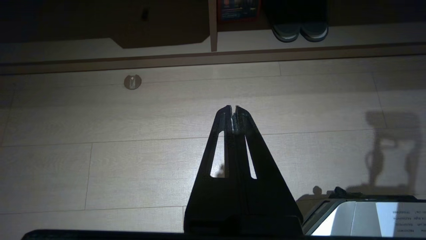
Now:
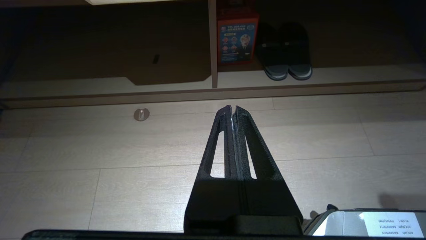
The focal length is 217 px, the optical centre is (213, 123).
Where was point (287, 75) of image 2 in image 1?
[298, 36]
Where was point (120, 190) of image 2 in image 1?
[115, 166]
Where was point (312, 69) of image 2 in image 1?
[328, 28]
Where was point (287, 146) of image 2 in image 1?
[293, 118]
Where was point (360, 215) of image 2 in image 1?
[373, 206]
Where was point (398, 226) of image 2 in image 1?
[413, 218]
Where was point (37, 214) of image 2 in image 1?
[31, 189]
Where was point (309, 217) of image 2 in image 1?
[311, 192]
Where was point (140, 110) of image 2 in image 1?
[131, 77]
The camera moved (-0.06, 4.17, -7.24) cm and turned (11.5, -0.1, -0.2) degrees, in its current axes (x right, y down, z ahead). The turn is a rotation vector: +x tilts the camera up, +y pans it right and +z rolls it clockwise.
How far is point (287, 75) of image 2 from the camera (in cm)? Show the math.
Match in image 1: (298, 36)
Lens distortion: small
Without the rotation = (298, 36) rotated by (-11.5, 0.1, 0.2) degrees = (294, 84)
Shift in y = 84 - 75 = 9 px, too small to triangulate
Depth by eye ≈ 78.4 cm
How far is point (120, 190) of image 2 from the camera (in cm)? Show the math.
Match in image 1: (115, 166)
Lens distortion: small
Without the rotation = (115, 166) rotated by (-11.5, 0.1, 0.2) degrees = (109, 213)
Shift in y = 213 - 190 = 23 px
Pixels from centre = 213 - 123 = 90 px
Depth = (focal length * move down - pixels from centre * move ahead) / shift = (217 * 4.17 - 90 * (-7.24)) / 23 = (904.89 - (-651.6)) / 23 = 1556.49 / 23 = 67.7 cm
